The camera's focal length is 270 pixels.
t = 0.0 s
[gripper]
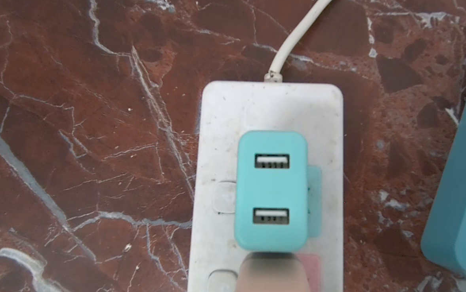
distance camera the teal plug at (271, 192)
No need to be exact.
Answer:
0.09 metres
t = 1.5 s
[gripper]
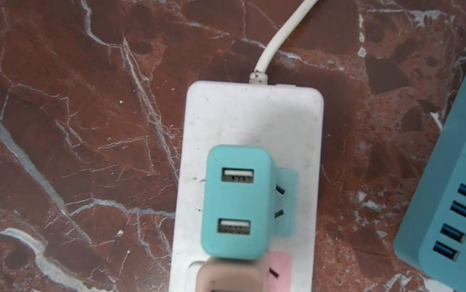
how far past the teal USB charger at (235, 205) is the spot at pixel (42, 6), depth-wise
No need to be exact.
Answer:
0.12 metres
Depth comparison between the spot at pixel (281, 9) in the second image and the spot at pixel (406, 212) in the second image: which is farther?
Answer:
the spot at pixel (281, 9) in the second image
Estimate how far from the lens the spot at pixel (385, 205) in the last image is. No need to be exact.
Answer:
0.16 metres
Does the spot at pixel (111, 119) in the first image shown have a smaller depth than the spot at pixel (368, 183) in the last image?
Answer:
no
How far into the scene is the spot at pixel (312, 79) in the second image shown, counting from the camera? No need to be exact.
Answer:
0.18 metres
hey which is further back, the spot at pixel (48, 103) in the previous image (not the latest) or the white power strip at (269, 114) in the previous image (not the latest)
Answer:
the spot at pixel (48, 103) in the previous image (not the latest)
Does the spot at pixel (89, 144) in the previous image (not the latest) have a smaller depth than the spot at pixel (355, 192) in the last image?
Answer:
no
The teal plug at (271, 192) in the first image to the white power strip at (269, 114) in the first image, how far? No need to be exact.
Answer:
0.06 metres
